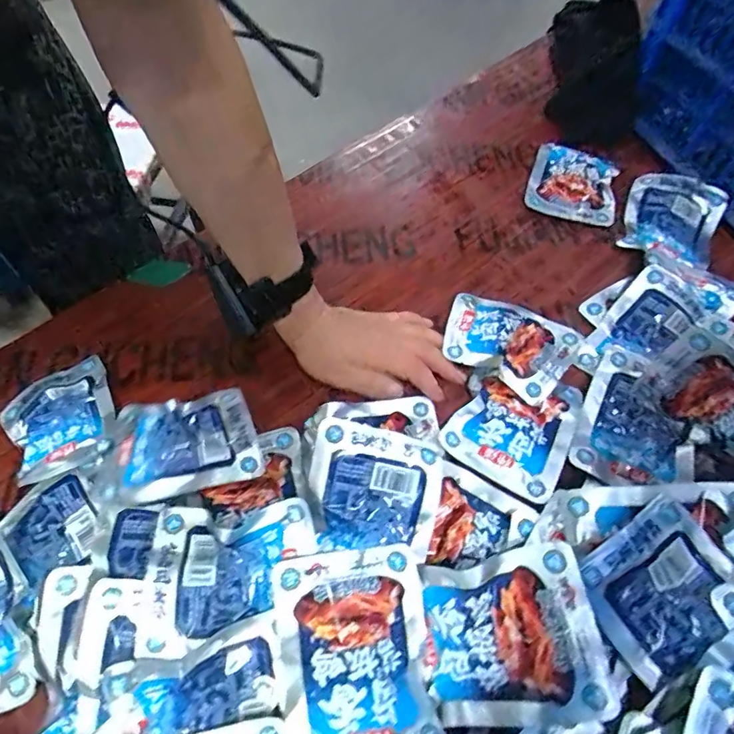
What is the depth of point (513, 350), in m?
0.470
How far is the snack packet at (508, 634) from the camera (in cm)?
32.1
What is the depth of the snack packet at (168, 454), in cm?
42.3
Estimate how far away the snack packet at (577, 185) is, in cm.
59.0
